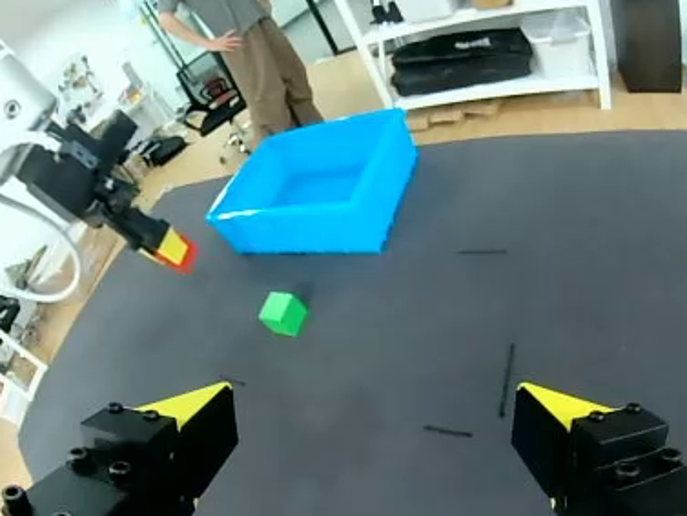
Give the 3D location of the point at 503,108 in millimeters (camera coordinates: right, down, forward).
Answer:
(781, -751, 1700)

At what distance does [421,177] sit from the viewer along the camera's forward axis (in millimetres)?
441

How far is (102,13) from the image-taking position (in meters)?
3.372

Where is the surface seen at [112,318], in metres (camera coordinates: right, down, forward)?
(-0.407, 0.103, 0.582)

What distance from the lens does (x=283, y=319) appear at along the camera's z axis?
358mm

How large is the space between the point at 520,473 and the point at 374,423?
0.116 meters

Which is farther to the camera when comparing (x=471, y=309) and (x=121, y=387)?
(x=121, y=387)

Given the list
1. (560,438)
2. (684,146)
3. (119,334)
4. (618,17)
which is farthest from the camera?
(618,17)

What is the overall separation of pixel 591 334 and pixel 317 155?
16.23 inches

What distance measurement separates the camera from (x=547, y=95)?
1.617 metres

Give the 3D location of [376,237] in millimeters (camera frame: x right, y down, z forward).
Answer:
(32, -20, 382)

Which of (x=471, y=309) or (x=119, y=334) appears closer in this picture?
(x=471, y=309)

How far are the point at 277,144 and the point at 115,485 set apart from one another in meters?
0.522

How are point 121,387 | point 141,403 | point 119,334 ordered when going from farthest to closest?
point 119,334 → point 121,387 → point 141,403

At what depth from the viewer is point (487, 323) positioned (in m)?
0.286

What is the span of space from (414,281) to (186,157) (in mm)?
3621

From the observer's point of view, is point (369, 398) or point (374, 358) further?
point (374, 358)

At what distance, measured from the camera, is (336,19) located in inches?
127.44

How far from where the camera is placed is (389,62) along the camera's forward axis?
1.873 m

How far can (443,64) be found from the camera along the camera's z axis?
5.460ft

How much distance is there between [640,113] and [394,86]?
1223 mm

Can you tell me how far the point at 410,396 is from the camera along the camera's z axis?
10.93 inches

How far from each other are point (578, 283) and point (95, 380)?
0.638 metres
